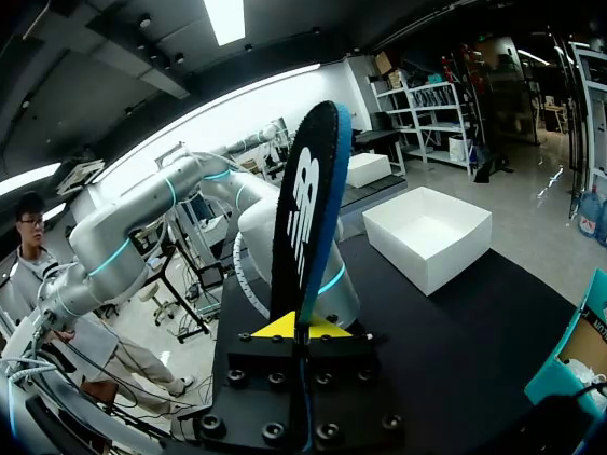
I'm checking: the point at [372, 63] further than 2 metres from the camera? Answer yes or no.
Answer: yes
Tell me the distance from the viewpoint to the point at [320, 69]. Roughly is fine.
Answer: 399 centimetres
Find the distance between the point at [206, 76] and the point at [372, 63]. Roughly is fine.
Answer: 363 centimetres
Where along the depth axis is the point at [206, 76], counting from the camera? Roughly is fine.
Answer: 358 centimetres
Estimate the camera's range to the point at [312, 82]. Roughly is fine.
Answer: 405 centimetres
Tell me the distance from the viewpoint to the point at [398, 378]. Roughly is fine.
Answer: 39 centimetres
